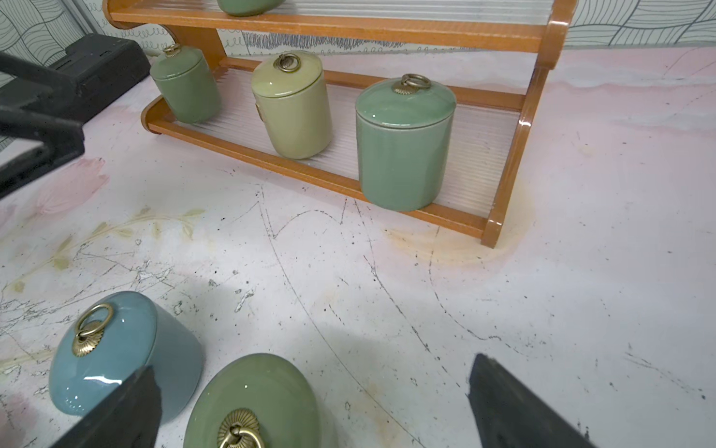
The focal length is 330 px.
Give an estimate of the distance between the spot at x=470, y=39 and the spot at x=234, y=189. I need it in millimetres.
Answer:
About 288 millimeters
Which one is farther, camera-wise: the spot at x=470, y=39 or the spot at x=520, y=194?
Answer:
The spot at x=520, y=194
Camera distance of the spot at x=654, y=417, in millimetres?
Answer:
About 237 millimeters
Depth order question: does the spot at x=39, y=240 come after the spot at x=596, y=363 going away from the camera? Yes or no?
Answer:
Yes
